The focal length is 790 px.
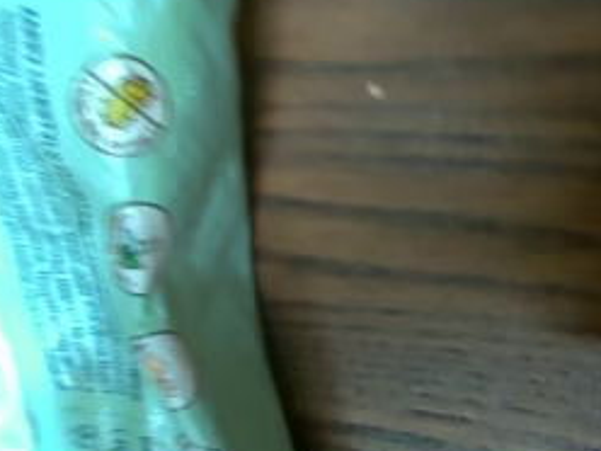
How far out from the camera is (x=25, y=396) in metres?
0.120

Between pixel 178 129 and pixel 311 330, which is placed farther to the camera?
pixel 311 330

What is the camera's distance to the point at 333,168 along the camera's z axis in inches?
4.95

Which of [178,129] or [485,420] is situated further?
[485,420]

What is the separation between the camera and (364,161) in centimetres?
12.4

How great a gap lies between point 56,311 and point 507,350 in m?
0.069

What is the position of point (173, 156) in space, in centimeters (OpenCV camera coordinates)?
(-1.8, -1.0, 10.8)

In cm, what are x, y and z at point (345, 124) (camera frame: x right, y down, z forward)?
(0.7, -1.6, 12.3)

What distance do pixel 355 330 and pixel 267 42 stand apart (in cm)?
4.9

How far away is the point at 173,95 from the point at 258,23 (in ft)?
0.084

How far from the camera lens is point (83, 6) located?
9.9cm

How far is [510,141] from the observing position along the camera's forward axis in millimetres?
117

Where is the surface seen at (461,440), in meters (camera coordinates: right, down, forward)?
(0.026, 0.035, 0.130)

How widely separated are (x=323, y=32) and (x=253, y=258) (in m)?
0.038

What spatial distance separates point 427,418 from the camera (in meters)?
0.131

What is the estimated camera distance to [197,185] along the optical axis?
0.374ft

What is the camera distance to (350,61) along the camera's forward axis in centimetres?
12.1

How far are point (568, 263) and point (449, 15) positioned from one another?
0.132ft

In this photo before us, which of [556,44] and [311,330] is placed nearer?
[556,44]

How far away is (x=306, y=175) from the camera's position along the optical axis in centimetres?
12.7

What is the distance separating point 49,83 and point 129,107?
11 mm
